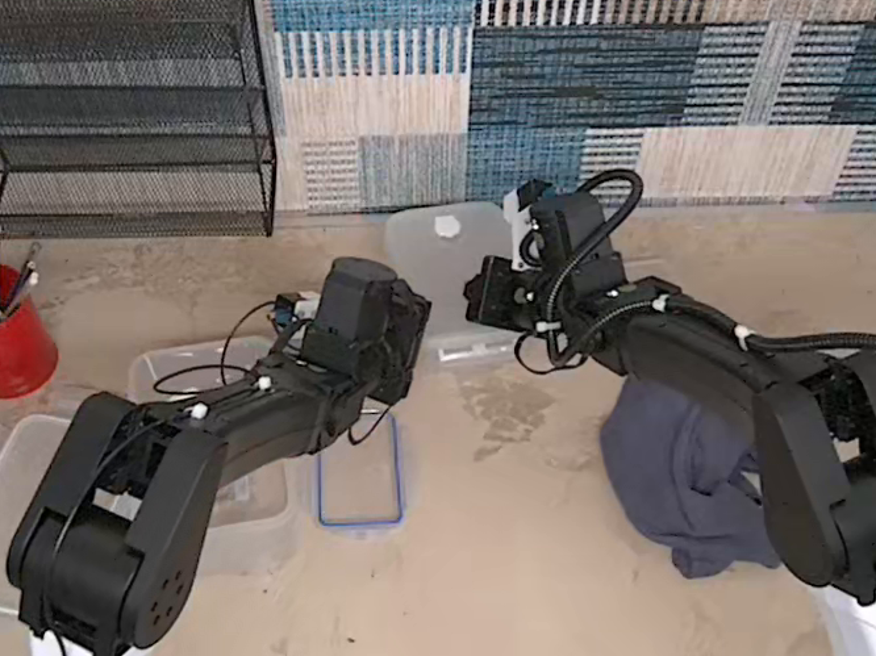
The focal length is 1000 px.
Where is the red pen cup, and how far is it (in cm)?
(7, 343), 101.2 cm
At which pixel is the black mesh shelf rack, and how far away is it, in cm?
(92, 76), 110.4 cm
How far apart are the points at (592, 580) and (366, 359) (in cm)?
30.4
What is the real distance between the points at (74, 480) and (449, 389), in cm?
54.9
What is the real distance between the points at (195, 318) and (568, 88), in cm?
49.8
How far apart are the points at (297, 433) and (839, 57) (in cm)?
77.2
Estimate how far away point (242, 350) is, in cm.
98.1
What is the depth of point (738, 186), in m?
1.250
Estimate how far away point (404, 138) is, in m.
1.183
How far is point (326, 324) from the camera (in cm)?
81.5
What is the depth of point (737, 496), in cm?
91.0
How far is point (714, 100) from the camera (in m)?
1.153
